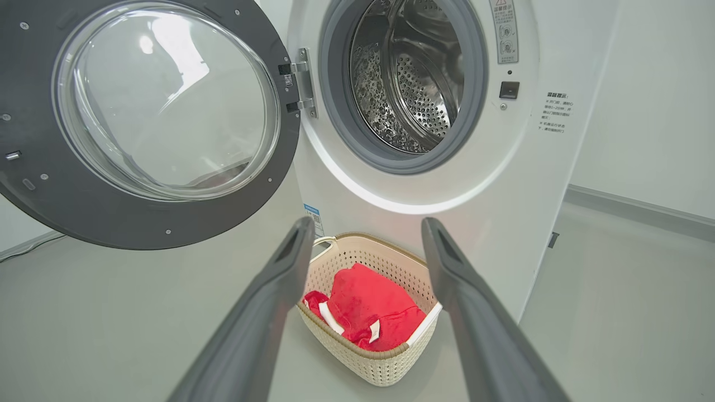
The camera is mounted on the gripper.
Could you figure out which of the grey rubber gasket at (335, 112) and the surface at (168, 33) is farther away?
the grey rubber gasket at (335, 112)
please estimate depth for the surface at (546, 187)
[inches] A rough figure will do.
14 in
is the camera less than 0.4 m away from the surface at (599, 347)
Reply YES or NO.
NO
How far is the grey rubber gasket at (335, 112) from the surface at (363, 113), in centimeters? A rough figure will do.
6 cm
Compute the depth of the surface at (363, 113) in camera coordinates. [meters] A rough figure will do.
0.55 m
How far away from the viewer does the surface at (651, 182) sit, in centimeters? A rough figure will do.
74 cm
